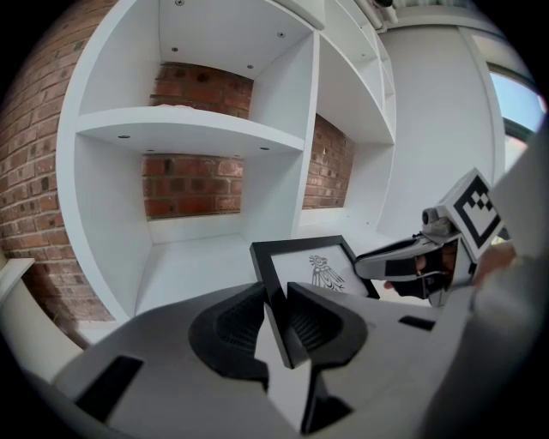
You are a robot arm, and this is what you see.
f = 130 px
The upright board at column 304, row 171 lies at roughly eighteen centimetres from the camera.
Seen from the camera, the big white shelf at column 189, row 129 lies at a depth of ten centimetres.
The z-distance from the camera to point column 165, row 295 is sixteen centimetres.
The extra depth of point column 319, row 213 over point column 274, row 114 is forty-four centimetres.
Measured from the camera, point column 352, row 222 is seventy-six centimetres away.
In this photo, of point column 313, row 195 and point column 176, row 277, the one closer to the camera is point column 176, row 277.
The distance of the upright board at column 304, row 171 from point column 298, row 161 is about two centimetres.
